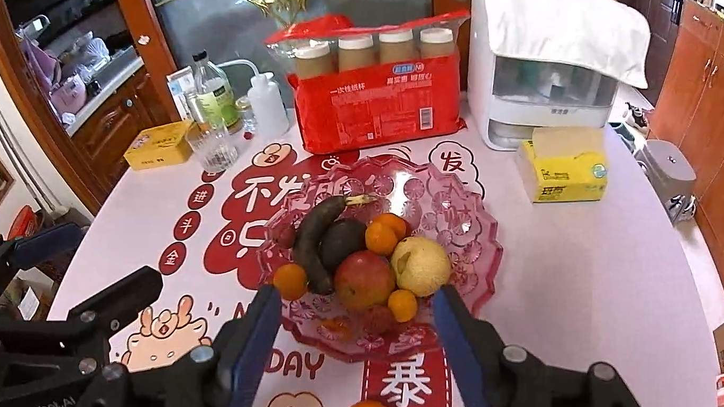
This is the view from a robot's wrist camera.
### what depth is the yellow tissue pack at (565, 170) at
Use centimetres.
40.1

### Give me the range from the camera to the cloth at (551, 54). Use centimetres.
33.8

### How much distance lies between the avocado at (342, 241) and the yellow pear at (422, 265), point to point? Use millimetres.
98

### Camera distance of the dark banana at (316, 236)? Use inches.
14.9

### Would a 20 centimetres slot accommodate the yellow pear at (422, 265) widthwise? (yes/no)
Yes

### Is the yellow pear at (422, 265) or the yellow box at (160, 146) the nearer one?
yellow pear

